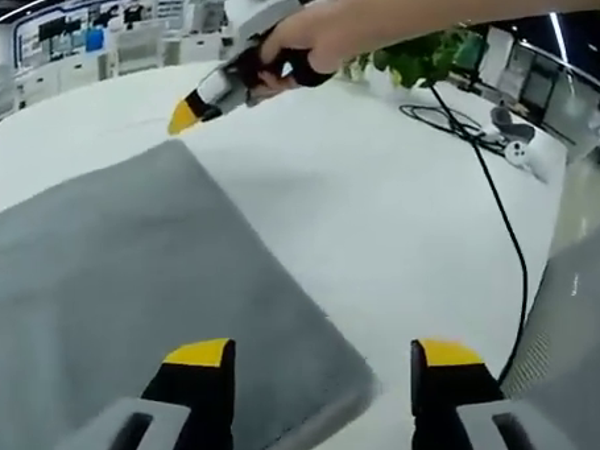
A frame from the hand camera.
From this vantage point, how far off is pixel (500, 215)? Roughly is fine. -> The depth is 0.32 m.
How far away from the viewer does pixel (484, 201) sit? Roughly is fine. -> I'd estimate 0.35 m.
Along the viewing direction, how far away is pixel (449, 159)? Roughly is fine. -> It's roughly 0.44 m from the lens.
